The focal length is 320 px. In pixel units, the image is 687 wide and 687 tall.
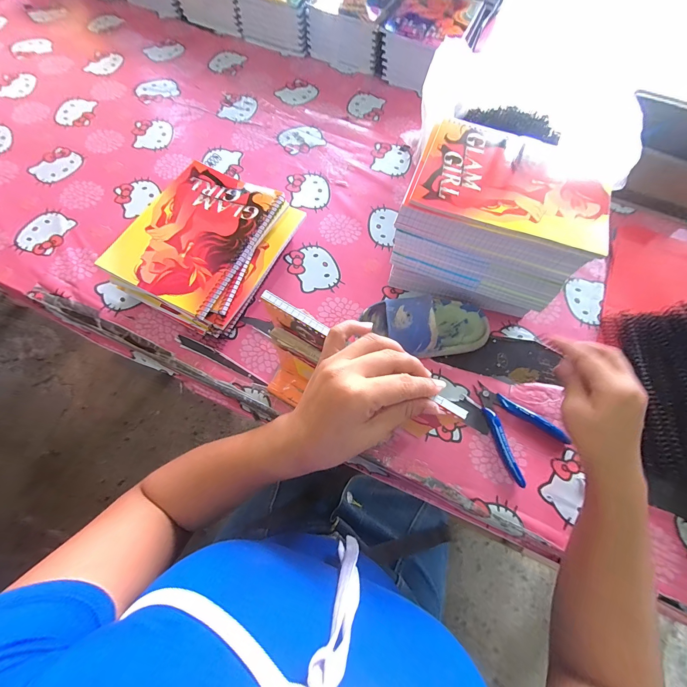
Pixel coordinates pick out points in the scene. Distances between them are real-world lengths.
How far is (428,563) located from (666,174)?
2.429 feet

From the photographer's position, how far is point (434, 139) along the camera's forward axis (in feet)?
1.221

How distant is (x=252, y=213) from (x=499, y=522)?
1.564ft

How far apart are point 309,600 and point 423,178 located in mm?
388

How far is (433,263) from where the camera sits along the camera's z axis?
39.7 centimetres

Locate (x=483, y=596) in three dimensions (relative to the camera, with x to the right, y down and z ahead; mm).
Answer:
(462, 838, 1051)

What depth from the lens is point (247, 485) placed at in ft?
0.872

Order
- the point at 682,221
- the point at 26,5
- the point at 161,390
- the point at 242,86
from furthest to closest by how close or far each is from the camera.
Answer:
the point at 161,390
the point at 26,5
the point at 242,86
the point at 682,221

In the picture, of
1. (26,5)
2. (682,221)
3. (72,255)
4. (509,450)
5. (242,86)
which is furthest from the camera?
(26,5)

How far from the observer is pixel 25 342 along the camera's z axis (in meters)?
1.311

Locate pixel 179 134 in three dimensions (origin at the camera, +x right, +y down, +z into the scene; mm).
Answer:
(-303, -387, 589)

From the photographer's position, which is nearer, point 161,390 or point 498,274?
point 498,274

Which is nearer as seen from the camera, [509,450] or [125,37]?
[509,450]

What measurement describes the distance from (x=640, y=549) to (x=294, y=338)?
1.126 feet

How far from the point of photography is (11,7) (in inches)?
29.14

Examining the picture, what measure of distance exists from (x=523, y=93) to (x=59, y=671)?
0.795 m

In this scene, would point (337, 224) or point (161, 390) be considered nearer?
point (337, 224)

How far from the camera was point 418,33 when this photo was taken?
0.594 meters

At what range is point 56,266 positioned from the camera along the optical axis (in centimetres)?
46.6

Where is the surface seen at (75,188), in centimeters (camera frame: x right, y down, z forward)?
(-45.3, -26.3, 53.7)

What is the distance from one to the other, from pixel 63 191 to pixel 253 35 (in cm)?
54.8

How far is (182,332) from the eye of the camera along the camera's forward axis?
1.416 feet

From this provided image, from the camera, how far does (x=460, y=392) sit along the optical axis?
411 millimetres
